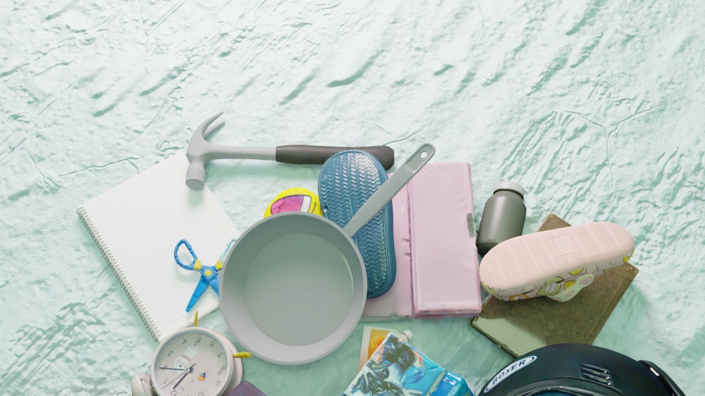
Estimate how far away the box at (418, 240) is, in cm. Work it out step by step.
Edge pixels: (429, 162), (429, 318)
Real size ≈ 21.8 cm
Size in the image = 318 − 162 = 156 px
Focal length ≈ 620 px
Distance = focal length × real size ÷ size in the image = 620 × 21.8 ÷ 156 = 86.6 cm
